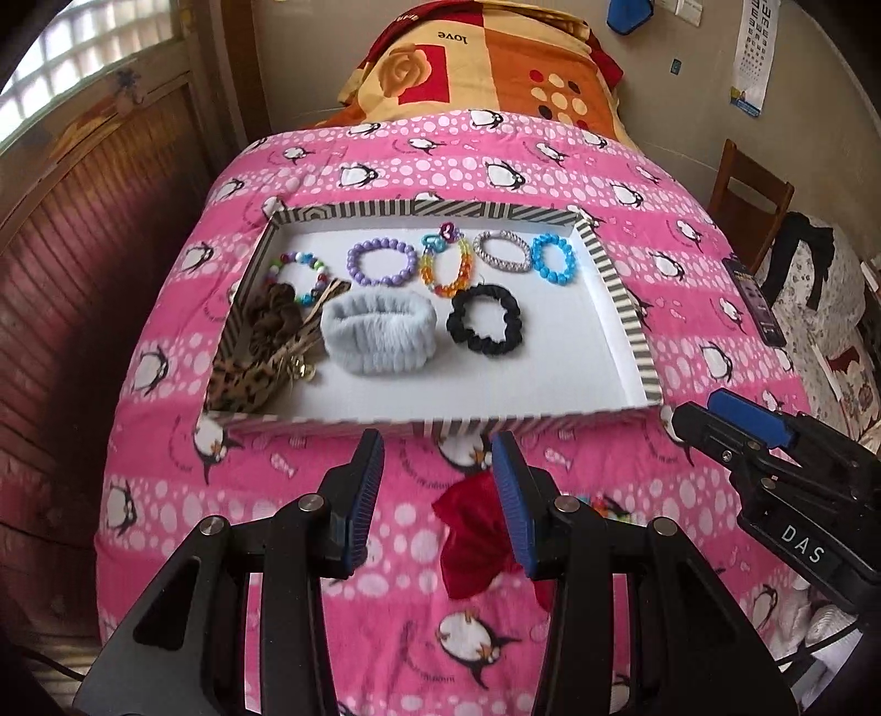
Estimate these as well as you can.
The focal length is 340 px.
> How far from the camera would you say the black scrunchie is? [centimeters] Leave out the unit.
25.7
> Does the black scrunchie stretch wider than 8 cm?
no
